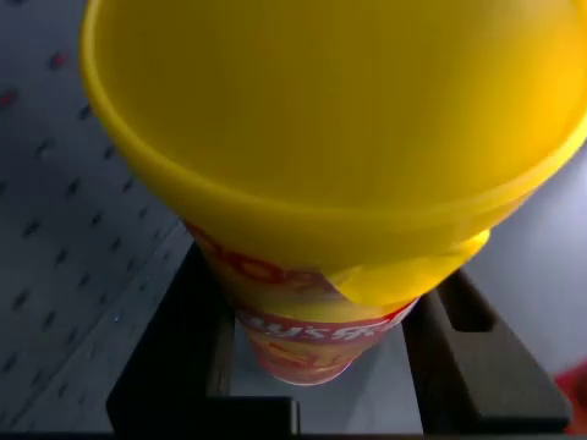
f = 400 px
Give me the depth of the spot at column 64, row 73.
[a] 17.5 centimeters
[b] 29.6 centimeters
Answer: [a] 17.5 centimeters
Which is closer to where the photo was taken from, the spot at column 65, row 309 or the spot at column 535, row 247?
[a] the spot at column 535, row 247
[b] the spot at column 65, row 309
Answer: [b] the spot at column 65, row 309
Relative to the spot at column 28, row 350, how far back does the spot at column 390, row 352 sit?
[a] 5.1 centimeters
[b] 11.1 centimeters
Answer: [a] 5.1 centimeters
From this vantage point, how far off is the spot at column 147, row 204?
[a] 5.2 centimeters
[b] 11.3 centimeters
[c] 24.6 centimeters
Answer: [c] 24.6 centimeters
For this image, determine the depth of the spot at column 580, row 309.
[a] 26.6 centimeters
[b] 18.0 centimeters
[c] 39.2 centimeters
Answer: [a] 26.6 centimeters
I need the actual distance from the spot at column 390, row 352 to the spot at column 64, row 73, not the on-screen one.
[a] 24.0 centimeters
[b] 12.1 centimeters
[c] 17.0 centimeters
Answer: [a] 24.0 centimeters
